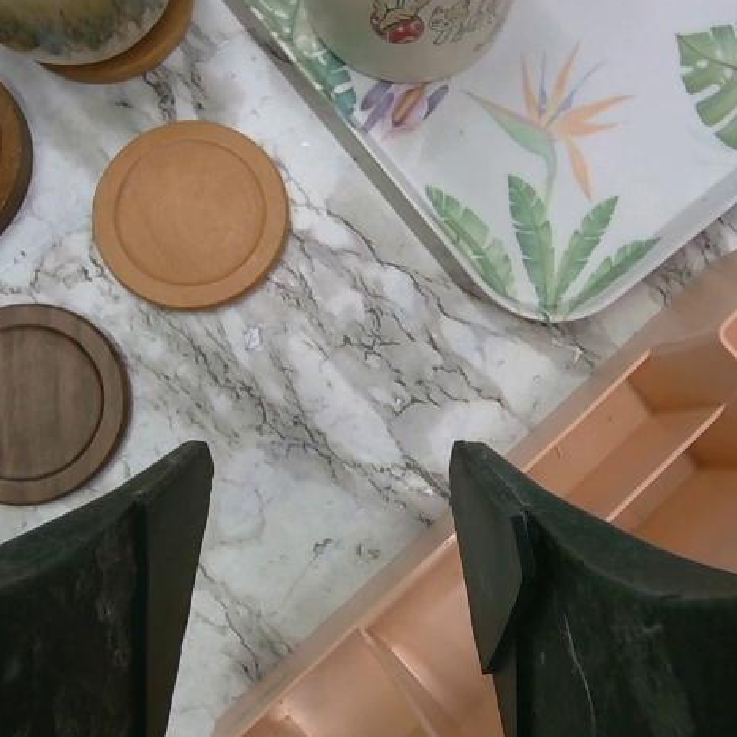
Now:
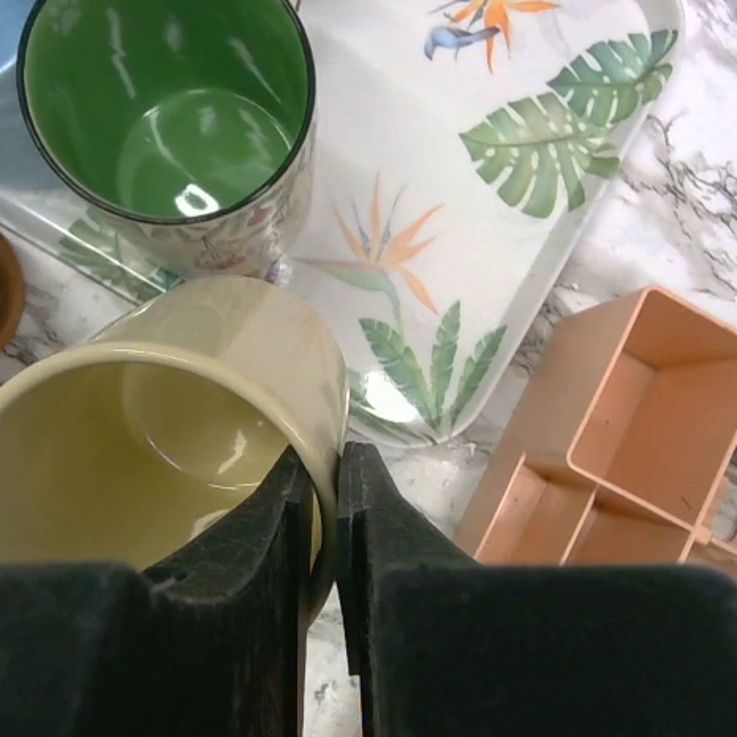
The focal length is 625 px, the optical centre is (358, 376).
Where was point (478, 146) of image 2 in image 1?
[692, 53]
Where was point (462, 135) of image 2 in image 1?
[679, 36]
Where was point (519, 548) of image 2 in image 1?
[597, 470]
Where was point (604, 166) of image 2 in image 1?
out of view
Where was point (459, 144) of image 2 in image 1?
[673, 44]
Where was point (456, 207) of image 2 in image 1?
[647, 104]
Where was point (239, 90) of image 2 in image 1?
out of view
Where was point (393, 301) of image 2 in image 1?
[549, 170]
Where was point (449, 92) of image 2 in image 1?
out of view
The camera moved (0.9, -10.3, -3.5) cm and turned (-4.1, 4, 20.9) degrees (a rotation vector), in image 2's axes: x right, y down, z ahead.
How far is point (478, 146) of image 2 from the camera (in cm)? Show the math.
In image 1: (692, 53)
Lens distortion: small
Corrected for the turn = (692, 53) rotated by (4.1, -4, -20.9) degrees = (507, -89)
Disparity in y = -89 − 146 = -235 px
Pixels from centre = -89 − 376 = -465 px
Depth = (focal length × move down − pixels from centre × move ahead) ÷ disparity = (625 × (-10.3) − (-465) × (-3.5)) ÷ (-235) = (-6437.5 − 1627.5) ÷ (-235) = -8065 ÷ (-235) = 34.3 cm
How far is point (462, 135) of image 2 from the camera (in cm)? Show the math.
In image 1: (679, 36)
Lens distortion: small
Corrected for the turn = (679, 36) rotated by (4.1, -4, -20.9) degrees = (489, -102)
Disparity in y = -102 − 135 = -237 px
Pixels from centre = -102 − 376 = -478 px
Depth = (focal length × move down − pixels from centre × move ahead) ÷ disparity = (625 × (-10.3) − (-478) × (-3.5)) ÷ (-237) = (-6437.5 − 1673) ÷ (-237) = -8110.5 ÷ (-237) = 34.2 cm
